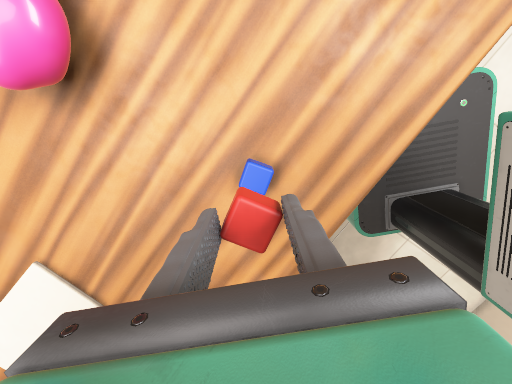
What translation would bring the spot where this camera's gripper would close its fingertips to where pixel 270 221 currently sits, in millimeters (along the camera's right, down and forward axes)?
(14, 2, -19)

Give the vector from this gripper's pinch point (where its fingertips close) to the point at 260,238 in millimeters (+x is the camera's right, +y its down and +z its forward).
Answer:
(7, 14, -15)

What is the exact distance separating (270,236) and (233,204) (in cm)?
3.5

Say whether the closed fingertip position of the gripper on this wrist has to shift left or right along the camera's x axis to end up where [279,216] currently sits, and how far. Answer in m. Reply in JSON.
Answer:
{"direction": "right", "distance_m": 0.020}

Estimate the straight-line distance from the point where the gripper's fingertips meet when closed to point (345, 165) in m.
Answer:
0.188

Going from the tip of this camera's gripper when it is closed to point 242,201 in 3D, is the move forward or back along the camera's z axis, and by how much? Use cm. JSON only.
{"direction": "back", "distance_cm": 2.3}

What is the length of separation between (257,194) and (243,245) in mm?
39

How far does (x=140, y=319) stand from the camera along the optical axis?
6.6 cm

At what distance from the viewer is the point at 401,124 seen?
0.994ft

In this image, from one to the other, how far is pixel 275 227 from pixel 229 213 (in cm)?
3.3

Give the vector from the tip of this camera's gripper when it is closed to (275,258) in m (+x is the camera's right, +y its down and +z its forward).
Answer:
(0.033, 0.080, 0.173)

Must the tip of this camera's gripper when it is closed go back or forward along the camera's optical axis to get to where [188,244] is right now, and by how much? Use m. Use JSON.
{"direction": "back", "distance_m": 0.056}

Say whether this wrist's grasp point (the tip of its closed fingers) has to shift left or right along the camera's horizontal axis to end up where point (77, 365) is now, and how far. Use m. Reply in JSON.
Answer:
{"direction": "left", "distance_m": 0.038}

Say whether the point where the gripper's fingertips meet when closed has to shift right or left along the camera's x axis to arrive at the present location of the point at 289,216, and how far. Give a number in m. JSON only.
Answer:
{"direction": "right", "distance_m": 0.023}

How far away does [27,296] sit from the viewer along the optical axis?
14.30 inches

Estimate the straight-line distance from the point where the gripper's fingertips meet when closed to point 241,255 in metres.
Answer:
0.188

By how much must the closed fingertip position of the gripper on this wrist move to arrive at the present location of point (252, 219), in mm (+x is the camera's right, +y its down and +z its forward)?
(1, 1, -19)

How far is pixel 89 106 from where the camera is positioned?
295mm

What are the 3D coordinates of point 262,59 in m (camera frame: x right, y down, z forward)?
(0.008, -0.154, 0.281)

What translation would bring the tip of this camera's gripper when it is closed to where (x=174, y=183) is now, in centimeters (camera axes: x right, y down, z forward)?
(-10.6, -3.0, 13.9)
